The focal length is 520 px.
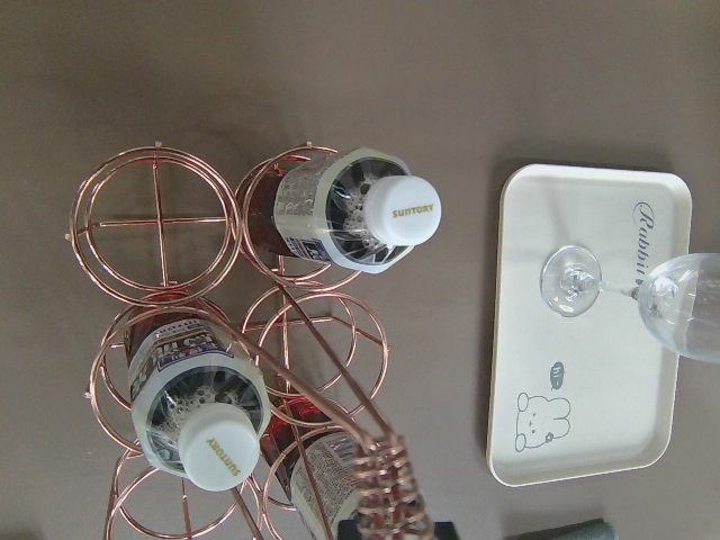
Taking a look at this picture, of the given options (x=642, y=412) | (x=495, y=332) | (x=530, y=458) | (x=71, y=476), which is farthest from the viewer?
(x=642, y=412)

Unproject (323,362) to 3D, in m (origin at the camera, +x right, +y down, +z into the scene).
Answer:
(-0.032, 0.077, 0.447)

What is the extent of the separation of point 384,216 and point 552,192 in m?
0.323

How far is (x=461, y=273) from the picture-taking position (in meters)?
0.478

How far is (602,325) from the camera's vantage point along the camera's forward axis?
530 mm

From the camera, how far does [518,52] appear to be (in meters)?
0.471

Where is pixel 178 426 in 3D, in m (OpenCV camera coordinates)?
(-0.079, 0.067, 0.227)

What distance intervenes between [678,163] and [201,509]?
1.843ft

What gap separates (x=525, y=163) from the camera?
485mm

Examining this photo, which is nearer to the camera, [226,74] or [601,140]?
[226,74]

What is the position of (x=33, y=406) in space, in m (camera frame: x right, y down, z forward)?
(-0.241, 0.098, 0.383)

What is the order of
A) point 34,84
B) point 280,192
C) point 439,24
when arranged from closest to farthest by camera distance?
point 280,192 → point 34,84 → point 439,24

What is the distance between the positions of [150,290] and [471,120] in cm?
30.5

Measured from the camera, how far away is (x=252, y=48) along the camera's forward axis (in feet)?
1.324

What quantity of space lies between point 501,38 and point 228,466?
421 millimetres

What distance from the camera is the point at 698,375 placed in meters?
0.577

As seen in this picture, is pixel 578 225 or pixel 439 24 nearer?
pixel 439 24

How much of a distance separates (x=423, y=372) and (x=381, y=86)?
25.3cm

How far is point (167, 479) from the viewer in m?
0.417

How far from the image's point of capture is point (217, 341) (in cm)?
28.0

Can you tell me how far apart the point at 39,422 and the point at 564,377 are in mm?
461

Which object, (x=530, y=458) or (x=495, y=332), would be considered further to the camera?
(x=530, y=458)

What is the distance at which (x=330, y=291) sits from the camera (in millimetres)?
440
